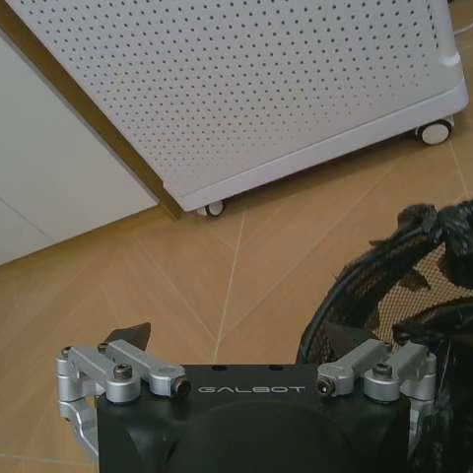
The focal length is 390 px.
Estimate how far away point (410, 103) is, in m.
0.61
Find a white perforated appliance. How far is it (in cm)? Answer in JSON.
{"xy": [234, 94], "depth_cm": 64.1}
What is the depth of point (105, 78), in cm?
65.5
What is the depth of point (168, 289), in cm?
82.0
